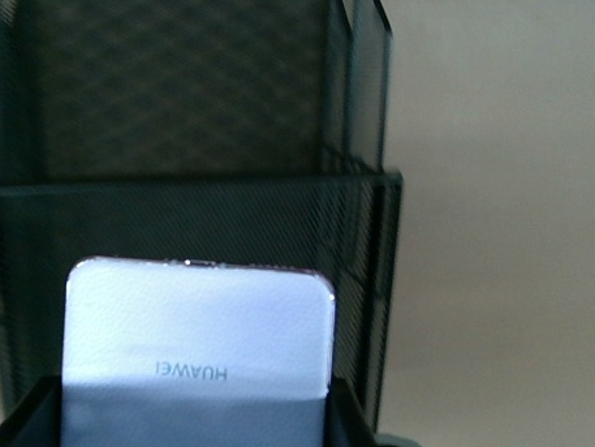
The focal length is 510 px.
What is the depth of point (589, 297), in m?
0.530
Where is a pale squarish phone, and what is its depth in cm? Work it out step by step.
Pixel: (197, 364)
Edge pixels: (64, 389), (323, 402)
Apparent size = sqrt((323 - 64)**2 + (402 - 389)**2) = 259 px
True size ~ 7.1 cm
Distance from the camera = focal length * true size / apparent size = 510 * 7.1 / 259 = 14.0 cm
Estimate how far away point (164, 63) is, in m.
0.403
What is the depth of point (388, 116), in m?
0.446
